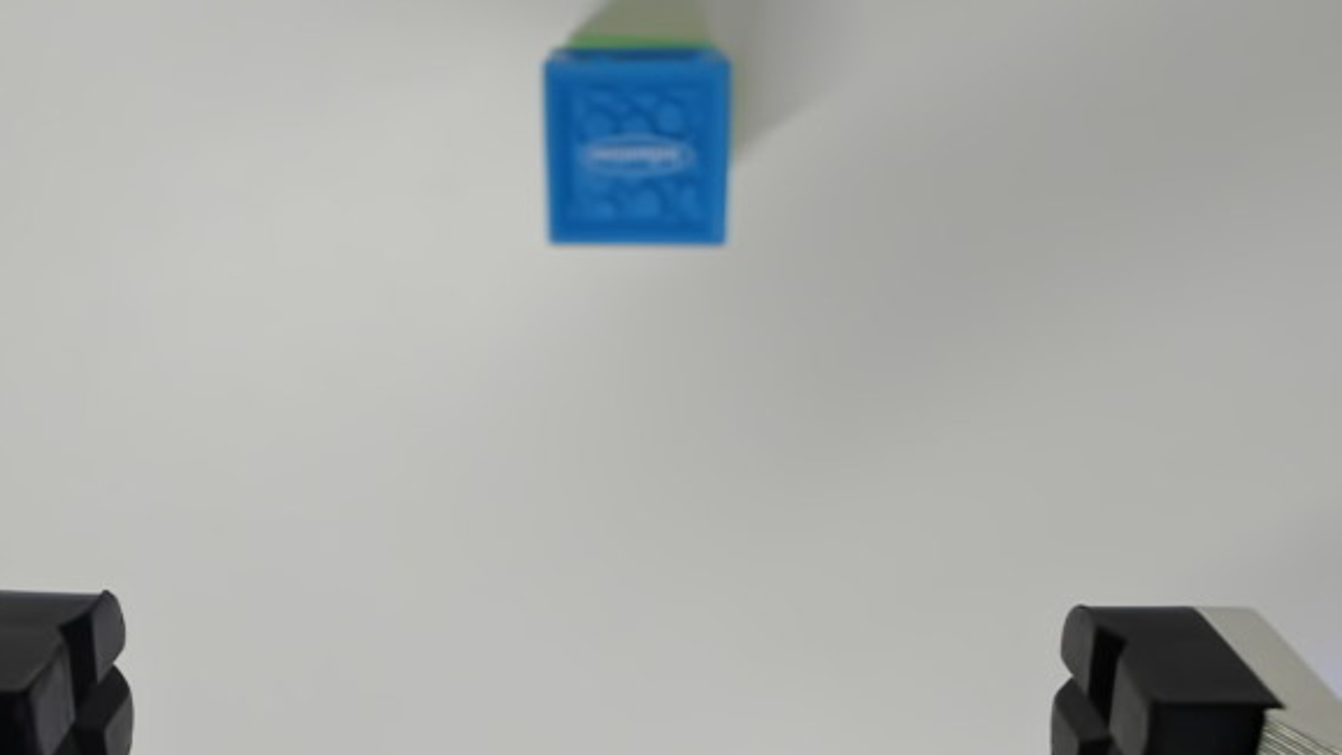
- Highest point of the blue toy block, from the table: 4.0 inches
